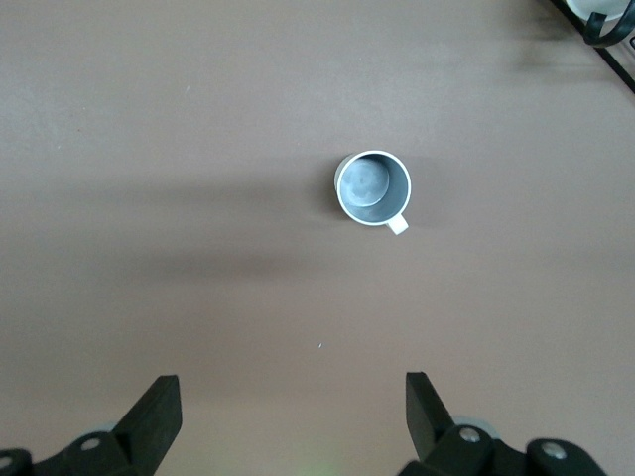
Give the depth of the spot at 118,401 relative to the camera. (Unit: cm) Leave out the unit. 59.5
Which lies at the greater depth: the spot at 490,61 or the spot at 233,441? spot at 233,441
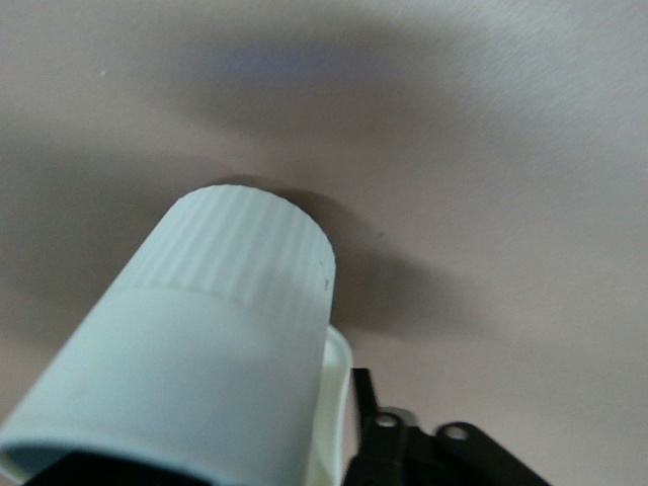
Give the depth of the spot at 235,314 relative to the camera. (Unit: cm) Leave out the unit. 10.5
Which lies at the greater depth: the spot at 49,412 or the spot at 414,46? spot at 414,46
